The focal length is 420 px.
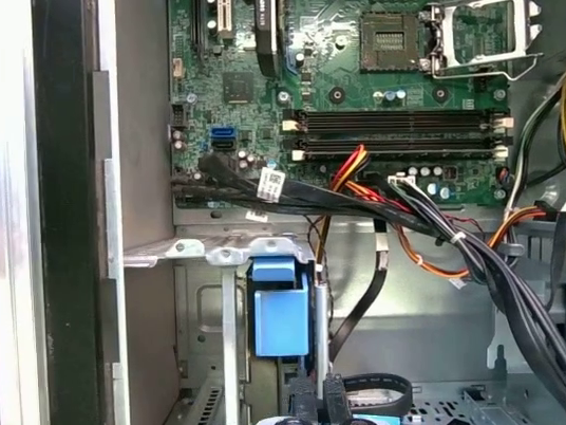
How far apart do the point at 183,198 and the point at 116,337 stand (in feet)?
0.497

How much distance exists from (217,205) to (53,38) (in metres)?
0.166

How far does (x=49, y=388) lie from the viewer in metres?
0.151

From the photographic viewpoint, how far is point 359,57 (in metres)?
0.302

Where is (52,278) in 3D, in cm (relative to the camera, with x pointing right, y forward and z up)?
(-8.2, 15.0, -2.4)

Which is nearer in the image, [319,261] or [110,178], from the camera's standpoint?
[110,178]

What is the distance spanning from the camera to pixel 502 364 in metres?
0.264

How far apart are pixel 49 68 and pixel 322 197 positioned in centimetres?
14.0

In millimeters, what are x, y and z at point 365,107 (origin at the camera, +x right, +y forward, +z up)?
(60, 303, 76)

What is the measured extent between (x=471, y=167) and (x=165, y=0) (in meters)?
0.252

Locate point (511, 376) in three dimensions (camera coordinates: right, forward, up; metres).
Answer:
(0.171, 0.304, -0.123)

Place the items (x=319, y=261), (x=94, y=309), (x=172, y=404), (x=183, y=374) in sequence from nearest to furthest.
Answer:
(x=94, y=309)
(x=319, y=261)
(x=172, y=404)
(x=183, y=374)

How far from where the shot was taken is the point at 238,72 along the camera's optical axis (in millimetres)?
303

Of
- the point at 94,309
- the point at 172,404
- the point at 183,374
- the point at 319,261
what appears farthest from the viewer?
the point at 183,374

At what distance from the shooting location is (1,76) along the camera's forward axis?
0.321m

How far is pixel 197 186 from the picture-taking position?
0.845 feet

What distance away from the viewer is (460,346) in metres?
0.323

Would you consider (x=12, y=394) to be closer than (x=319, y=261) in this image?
No

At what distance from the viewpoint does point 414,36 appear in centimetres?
30.0

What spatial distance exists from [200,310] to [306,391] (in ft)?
0.636

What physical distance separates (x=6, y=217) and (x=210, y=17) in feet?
0.712

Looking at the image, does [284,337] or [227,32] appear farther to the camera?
[227,32]

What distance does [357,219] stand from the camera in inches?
12.51
